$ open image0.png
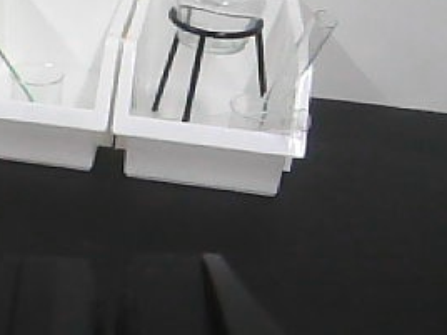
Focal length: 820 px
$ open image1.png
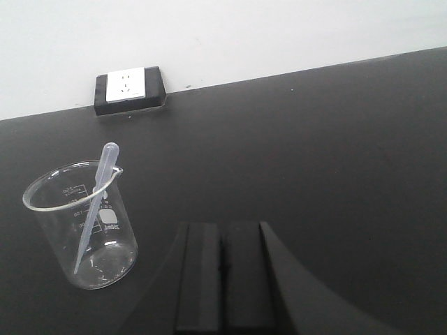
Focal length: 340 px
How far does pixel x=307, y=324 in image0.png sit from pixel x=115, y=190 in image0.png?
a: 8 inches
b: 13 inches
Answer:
a
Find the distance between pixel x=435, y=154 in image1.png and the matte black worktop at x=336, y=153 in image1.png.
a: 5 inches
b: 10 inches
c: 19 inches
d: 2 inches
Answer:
a
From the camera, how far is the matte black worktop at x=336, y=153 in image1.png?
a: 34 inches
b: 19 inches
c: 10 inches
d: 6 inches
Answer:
b
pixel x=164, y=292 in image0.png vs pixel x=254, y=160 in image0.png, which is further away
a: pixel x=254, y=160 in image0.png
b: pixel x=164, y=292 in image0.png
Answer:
a
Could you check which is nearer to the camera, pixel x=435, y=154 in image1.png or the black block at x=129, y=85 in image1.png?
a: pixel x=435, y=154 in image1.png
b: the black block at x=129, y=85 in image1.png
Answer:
a
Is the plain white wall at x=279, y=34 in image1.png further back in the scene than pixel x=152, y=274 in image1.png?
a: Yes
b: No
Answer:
a
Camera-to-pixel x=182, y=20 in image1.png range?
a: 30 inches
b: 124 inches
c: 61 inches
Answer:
a
